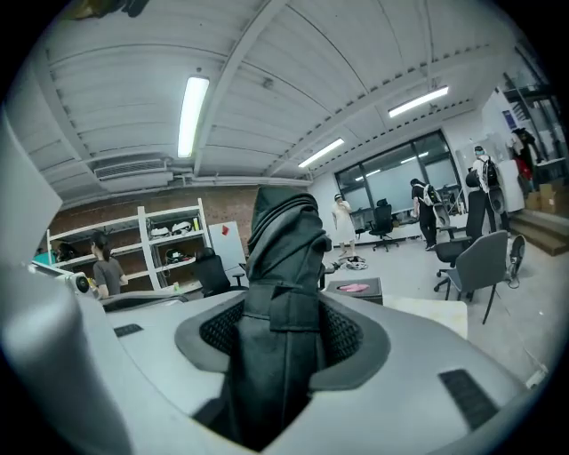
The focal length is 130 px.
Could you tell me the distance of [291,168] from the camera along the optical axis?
13.127ft

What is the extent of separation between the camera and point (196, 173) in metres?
2.346

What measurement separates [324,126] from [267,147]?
1248 mm

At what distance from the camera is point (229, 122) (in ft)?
5.561

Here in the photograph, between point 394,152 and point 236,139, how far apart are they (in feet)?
13.437

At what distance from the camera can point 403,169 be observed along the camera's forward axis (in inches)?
111.79

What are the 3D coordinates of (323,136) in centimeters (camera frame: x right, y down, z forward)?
(75.9, -178.2, 233.3)

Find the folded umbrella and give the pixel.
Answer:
(281, 284)

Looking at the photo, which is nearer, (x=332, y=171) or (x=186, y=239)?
(x=186, y=239)

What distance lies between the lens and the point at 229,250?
2352mm

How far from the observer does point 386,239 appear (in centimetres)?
321.0

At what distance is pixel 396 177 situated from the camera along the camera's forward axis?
10.013ft

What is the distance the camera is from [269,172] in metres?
3.684

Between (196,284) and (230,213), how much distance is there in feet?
5.823

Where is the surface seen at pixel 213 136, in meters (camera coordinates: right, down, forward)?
(-1.203, -1.514, 1.868)

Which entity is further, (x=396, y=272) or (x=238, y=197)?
(x=238, y=197)

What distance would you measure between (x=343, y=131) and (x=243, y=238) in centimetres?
347.9

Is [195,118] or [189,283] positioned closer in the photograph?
[195,118]
